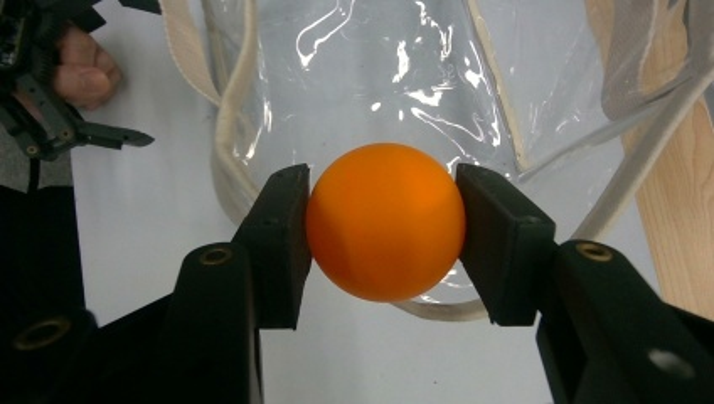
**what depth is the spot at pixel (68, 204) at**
Depth: 18.0in.

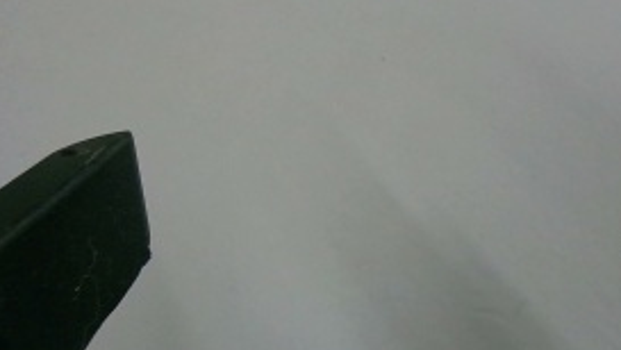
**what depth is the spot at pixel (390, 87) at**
Depth: 7.2in.

